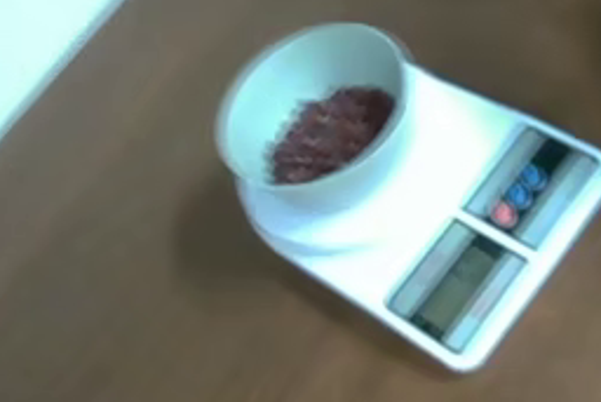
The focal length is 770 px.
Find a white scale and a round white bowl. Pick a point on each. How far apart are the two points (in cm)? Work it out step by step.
White scale: at (440, 252), depth ~ 44.3 cm
Round white bowl: at (336, 57), depth ~ 48.6 cm
Gap in the image plane ~ 13.9 cm
Depth gap = 48.6 - 44.3 = 4.3 cm
Total distance = sqrt(gap in the image plane**2 + depth gap**2) = sqrt(13.9**2 + 4.3**2) = 14.5 cm
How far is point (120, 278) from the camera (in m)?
0.557
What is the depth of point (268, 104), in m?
0.491
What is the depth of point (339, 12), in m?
0.610
